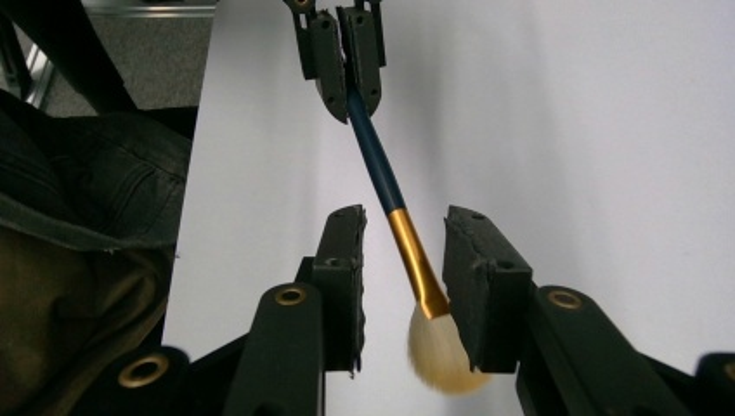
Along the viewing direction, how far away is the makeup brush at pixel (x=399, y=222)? The makeup brush at pixel (x=399, y=222) sits about 109 mm away.
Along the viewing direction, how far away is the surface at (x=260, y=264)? The surface at (x=260, y=264) sits about 223 mm away.
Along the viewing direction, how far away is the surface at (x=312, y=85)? The surface at (x=312, y=85) sits about 264 mm away.
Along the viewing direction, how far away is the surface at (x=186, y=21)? The surface at (x=186, y=21) sits about 1022 mm away.
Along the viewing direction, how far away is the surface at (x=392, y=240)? The surface at (x=392, y=240) sits about 224 mm away.
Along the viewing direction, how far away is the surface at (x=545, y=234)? The surface at (x=545, y=234) sits about 222 mm away.
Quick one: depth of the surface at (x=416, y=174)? Roughly 238 mm.
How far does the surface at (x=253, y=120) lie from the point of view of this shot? 256 mm, roughly.
